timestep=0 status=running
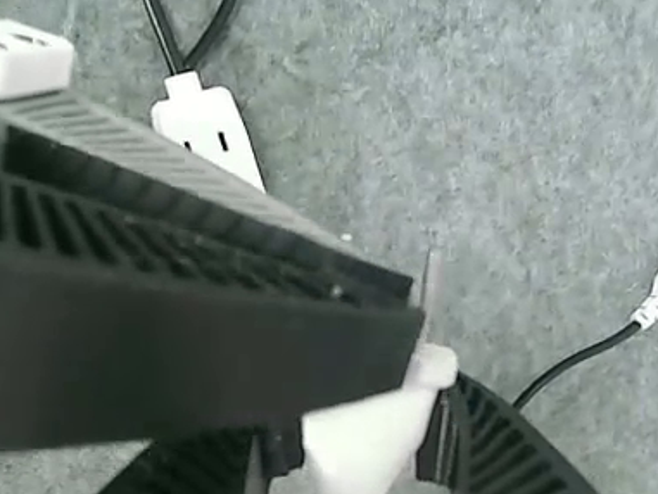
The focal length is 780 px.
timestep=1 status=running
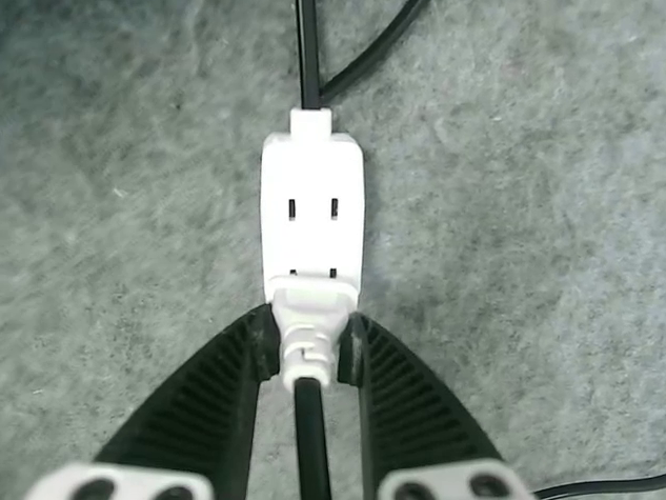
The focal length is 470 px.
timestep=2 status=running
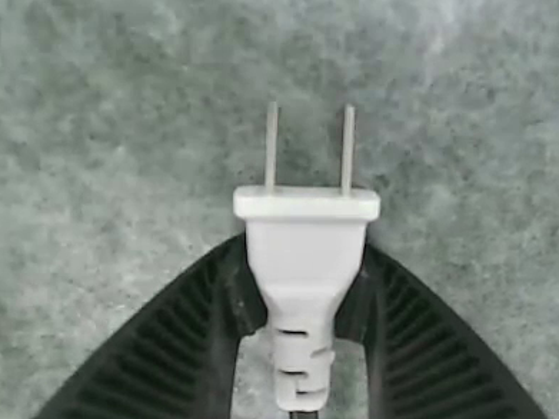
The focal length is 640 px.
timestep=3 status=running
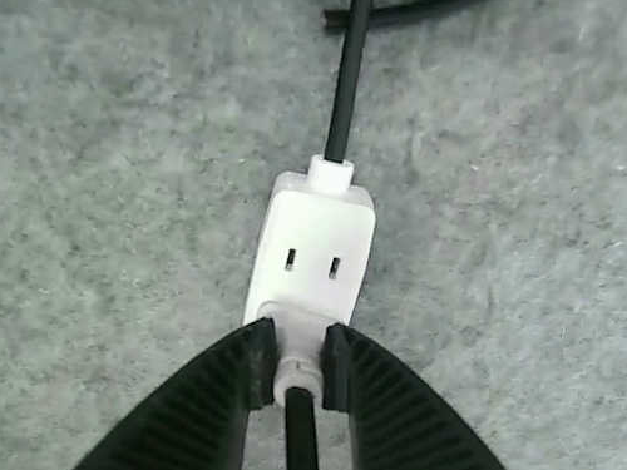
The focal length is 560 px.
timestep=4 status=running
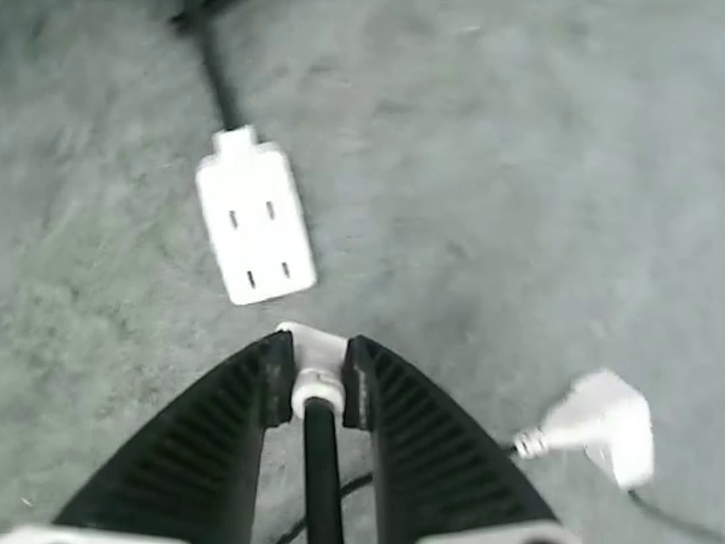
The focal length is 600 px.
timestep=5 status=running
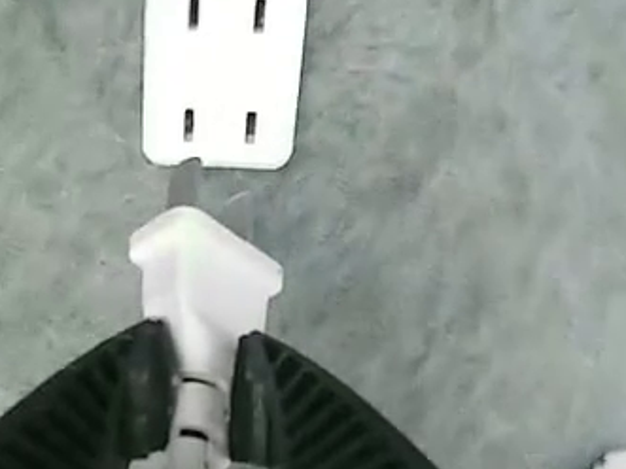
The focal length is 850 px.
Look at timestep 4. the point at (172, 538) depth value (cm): 7.9
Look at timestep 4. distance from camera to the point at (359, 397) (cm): 11.8
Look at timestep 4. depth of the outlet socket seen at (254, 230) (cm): 19.3
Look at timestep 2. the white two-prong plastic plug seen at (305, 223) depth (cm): 10.7
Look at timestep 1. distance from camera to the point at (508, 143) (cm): 14.6
